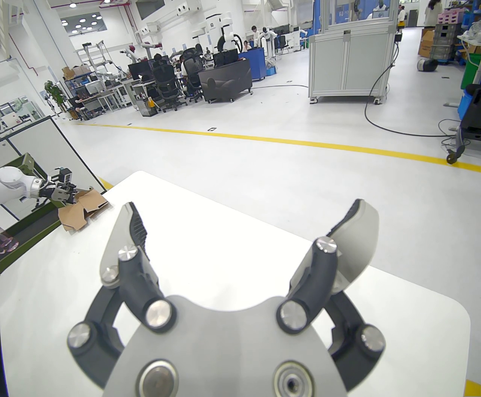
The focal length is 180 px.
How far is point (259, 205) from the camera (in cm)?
135.0
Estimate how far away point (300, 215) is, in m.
1.194
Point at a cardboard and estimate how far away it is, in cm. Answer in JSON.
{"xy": [74, 215], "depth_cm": 56.2}
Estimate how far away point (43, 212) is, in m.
0.946
